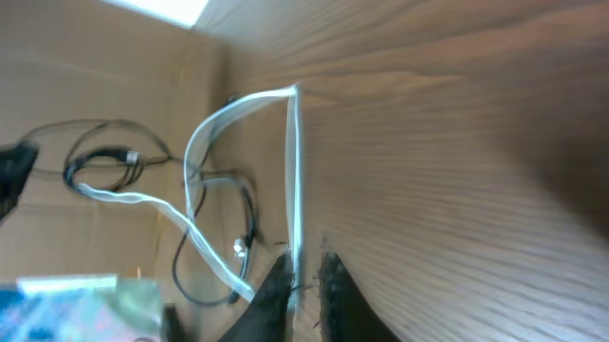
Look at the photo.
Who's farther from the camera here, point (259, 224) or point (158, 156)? Point (158, 156)
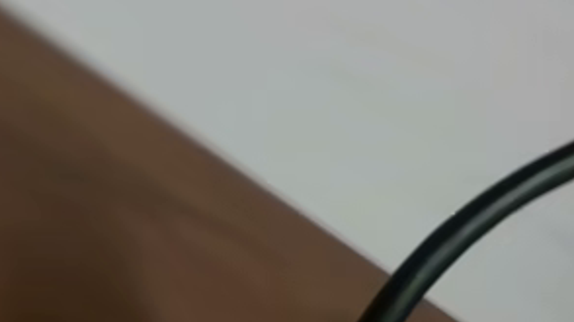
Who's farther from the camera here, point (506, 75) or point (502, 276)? Point (502, 276)
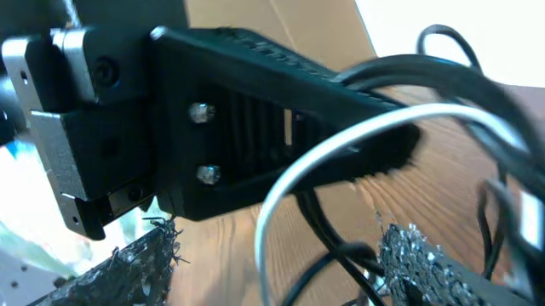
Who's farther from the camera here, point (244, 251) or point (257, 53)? Point (244, 251)
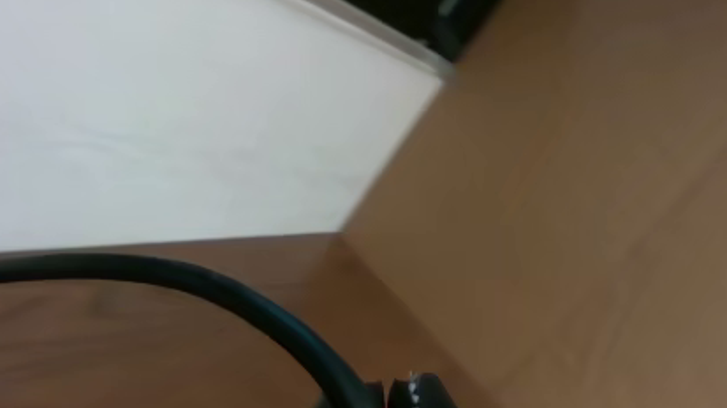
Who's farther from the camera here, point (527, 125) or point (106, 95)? Point (527, 125)
